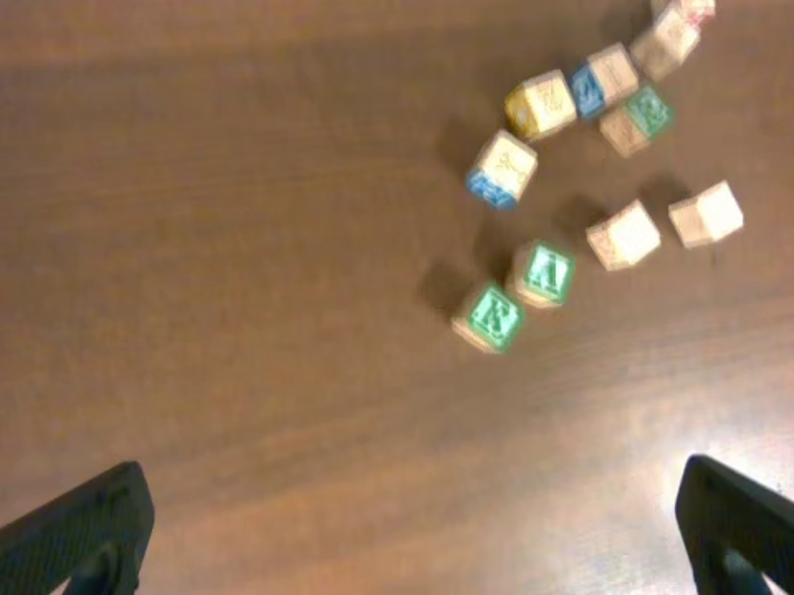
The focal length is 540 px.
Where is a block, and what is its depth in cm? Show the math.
Location: (507, 162)
Opposite edges: (486, 200), (519, 141)
Size in the image = sqrt((519 - 486)^2 + (200 - 141)^2) = 68 px
Actual size ≈ 4.3 cm
Distance from the camera = focal length * actual size / size in the image = 540 * 4.3 / 68 = 34.1 cm
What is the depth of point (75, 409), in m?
0.302
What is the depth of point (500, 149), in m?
0.339
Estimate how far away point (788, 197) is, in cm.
42.6
